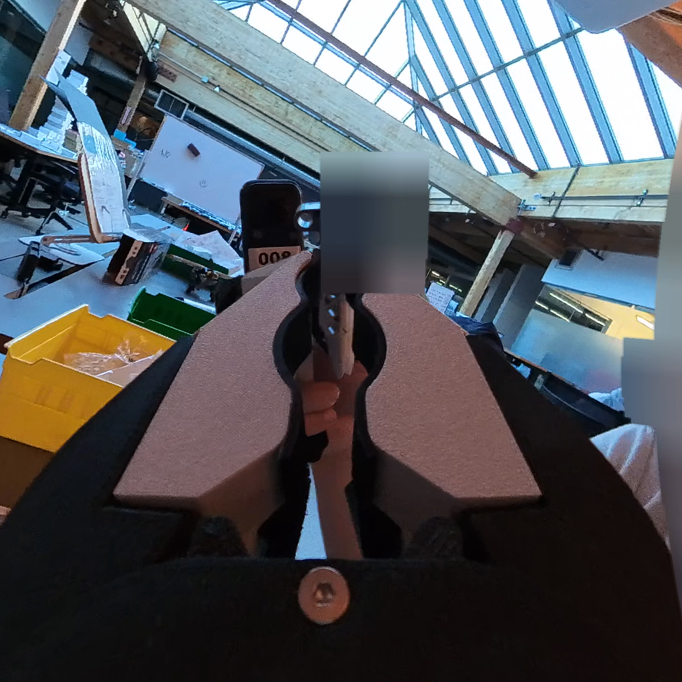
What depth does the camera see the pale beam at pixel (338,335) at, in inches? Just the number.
7.7
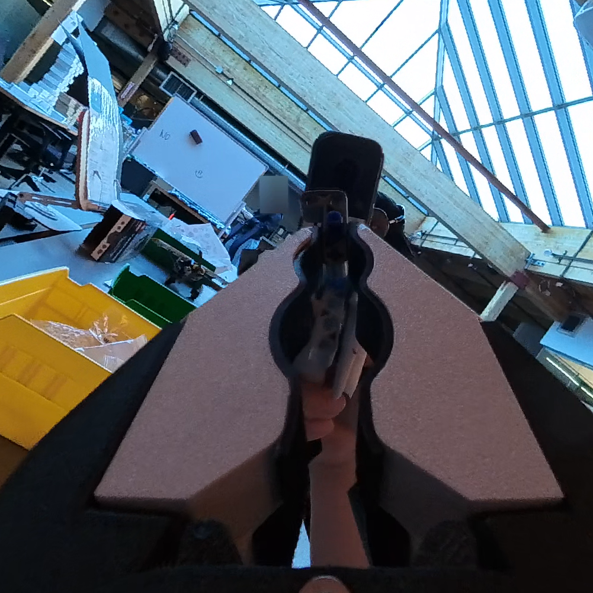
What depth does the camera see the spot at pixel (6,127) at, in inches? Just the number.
168.2
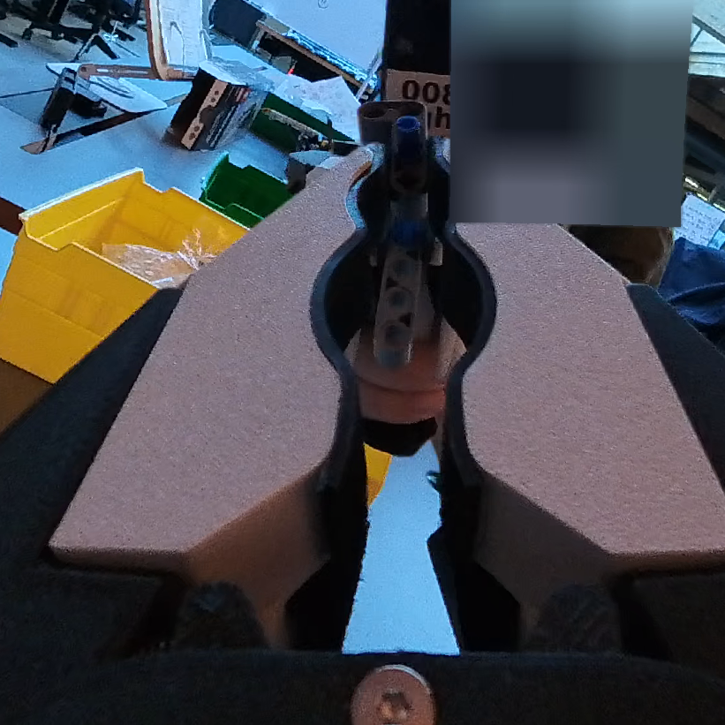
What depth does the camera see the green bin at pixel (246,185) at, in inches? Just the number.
35.8
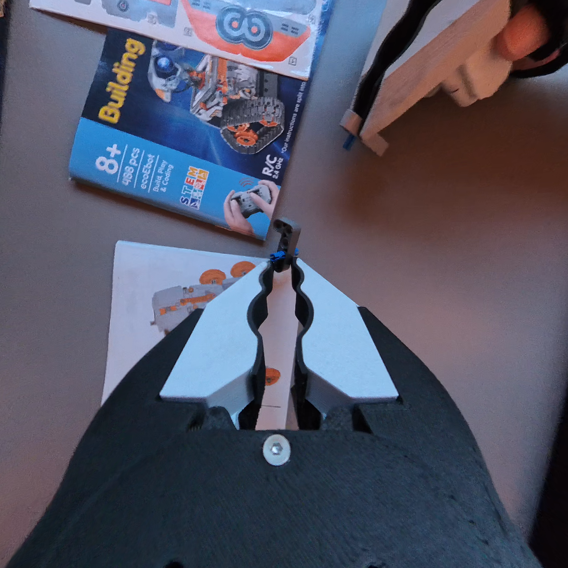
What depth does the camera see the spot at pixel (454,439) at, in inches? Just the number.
2.2
